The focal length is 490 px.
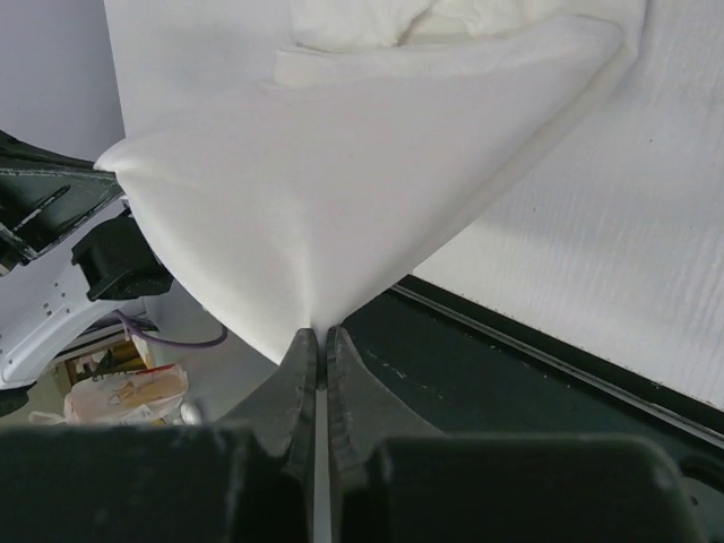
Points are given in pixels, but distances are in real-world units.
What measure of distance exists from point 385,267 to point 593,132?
16.2cm

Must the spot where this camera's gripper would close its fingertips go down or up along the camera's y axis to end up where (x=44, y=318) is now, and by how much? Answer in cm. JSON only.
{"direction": "down", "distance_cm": 3.2}

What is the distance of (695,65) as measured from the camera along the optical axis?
0.708 ft

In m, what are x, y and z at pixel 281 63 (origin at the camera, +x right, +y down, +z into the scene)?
(-0.066, -0.168, 0.390)

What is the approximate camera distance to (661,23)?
0.719 ft

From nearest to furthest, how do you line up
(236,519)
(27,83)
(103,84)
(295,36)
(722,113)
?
(236,519) < (722,113) < (295,36) < (27,83) < (103,84)

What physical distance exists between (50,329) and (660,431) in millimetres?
527

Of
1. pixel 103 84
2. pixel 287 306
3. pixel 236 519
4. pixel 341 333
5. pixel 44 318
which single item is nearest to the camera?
pixel 236 519

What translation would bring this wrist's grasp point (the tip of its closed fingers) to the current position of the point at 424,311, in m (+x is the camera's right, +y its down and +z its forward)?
(0.059, 0.013, 0.224)

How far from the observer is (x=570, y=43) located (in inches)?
9.20

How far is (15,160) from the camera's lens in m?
0.288

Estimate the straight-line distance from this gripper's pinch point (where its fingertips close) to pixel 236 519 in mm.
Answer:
118

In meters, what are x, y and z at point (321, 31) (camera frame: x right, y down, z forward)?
(-0.031, -0.177, 0.358)

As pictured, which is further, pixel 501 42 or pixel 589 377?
pixel 589 377

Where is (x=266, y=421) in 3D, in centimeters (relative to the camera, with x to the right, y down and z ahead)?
(-1.5, 2.3, 7.5)

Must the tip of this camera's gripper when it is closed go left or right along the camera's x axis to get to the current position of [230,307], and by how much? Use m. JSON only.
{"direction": "left", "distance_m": 0.034}

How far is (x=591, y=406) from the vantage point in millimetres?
298

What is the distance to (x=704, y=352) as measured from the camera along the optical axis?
0.250 meters

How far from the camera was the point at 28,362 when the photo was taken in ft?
1.619

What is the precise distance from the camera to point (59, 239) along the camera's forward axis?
31.3cm

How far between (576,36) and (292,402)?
0.228 meters

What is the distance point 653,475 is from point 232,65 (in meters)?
0.490

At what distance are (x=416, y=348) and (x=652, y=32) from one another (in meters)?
0.250

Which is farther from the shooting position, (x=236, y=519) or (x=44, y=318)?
(x=44, y=318)

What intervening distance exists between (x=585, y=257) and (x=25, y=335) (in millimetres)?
523

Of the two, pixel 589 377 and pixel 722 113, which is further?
pixel 589 377

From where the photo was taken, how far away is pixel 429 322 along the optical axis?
372mm
